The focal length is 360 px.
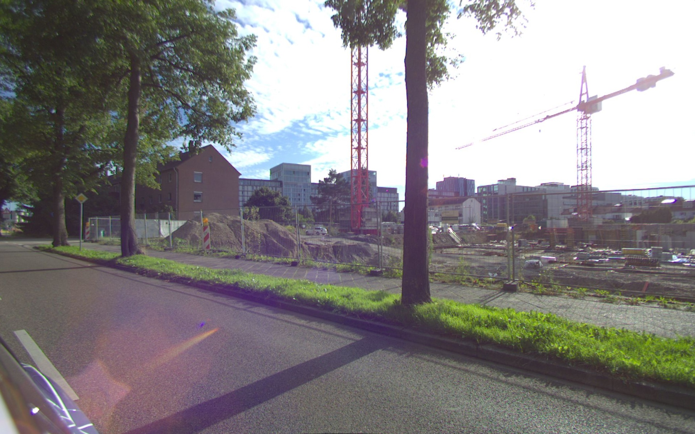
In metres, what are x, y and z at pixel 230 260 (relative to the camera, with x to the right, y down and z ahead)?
(-4.21, 1.67, 13.67)

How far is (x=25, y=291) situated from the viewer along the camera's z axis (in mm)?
8089

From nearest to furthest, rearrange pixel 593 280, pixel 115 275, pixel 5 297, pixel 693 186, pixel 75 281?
pixel 693 186 → pixel 5 297 → pixel 75 281 → pixel 115 275 → pixel 593 280

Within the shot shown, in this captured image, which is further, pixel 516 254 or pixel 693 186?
pixel 516 254

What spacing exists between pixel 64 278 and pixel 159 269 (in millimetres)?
2355

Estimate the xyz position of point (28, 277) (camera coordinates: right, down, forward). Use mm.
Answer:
(-8810, 1686, 10130)

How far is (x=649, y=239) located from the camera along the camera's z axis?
192 ft

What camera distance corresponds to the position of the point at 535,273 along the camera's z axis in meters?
27.4

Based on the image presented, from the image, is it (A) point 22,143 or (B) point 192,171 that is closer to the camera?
(A) point 22,143

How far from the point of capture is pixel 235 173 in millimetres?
55605

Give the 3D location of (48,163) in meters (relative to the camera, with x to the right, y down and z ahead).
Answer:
(-16.16, -2.81, 19.89)

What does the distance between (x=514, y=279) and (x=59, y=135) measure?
25.9 meters

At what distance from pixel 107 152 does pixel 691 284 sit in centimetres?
3673

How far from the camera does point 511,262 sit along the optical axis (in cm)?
807

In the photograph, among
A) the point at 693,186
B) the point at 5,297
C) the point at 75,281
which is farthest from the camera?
the point at 75,281

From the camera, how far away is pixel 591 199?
3086 inches

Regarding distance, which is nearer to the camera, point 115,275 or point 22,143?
point 115,275

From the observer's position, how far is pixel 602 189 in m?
6.48

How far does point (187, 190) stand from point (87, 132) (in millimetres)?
30057

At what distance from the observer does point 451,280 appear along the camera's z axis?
28107mm

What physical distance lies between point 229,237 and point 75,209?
28.6 m

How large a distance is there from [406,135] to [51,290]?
860 cm

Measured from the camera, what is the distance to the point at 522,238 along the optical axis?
759 cm
